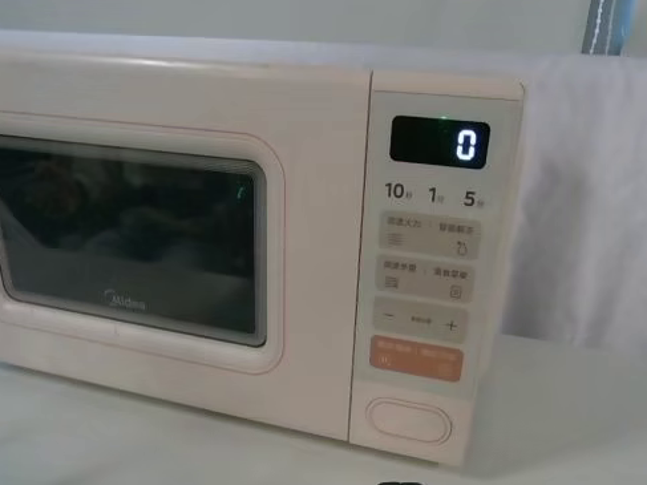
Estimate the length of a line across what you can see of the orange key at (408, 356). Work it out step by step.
Physical span ≈ 5.8 cm
Edge pixels: (371, 350), (461, 366)
Span in the image = √((461 - 371)² + (366 - 350)²) = 91 px
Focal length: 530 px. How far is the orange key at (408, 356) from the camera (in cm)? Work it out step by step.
Distance from the camera = focal length · physical span / span in the image = 530 · 5.8 / 91 = 33.8 cm
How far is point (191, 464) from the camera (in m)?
0.36
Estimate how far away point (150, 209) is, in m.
0.35
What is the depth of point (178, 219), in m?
0.35
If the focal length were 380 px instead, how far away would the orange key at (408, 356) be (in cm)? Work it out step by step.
Distance from the camera = focal length · physical span / span in the image = 380 · 5.8 / 91 = 24.2 cm
